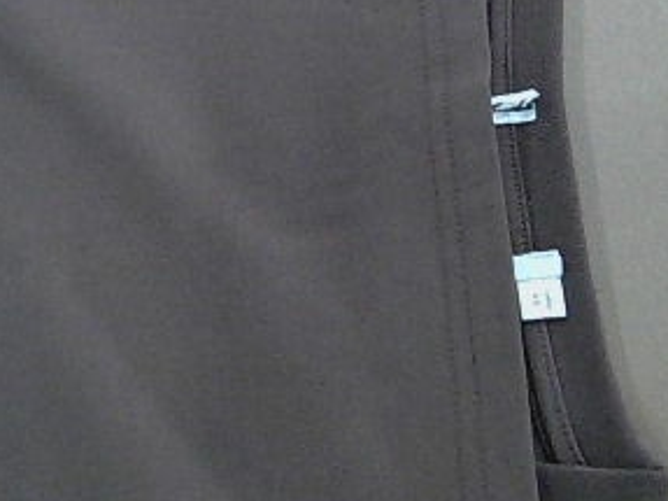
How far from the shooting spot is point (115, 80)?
14.33 inches

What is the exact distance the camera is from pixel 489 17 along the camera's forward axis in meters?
0.33

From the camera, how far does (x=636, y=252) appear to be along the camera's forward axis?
297mm

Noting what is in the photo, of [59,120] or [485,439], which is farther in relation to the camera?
[59,120]

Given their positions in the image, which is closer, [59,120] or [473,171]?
[473,171]

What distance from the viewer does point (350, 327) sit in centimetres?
31.6

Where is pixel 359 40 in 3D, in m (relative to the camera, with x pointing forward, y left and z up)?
(0.340, -0.008, 0.066)

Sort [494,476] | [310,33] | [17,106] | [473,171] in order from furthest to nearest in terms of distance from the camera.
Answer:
1. [17,106]
2. [310,33]
3. [473,171]
4. [494,476]

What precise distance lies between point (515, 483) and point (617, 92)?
0.375 feet

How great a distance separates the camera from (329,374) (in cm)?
31.4

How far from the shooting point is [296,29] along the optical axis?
1.146 feet

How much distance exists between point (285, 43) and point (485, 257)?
100 millimetres

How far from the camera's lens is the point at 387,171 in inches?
12.81

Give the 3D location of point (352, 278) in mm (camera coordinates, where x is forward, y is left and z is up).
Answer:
(320, -5, -8)

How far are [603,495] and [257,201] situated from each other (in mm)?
134

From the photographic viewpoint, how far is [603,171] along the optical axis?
306mm

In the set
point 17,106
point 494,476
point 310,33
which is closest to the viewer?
point 494,476

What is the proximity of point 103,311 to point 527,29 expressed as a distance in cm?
15.8

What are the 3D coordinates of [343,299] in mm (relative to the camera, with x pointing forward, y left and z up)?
(319, -3, -14)

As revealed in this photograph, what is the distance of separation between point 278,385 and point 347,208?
0.06 m

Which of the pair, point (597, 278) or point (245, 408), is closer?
point (597, 278)

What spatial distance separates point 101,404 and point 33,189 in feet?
0.26

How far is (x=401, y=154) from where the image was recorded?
1.068 feet
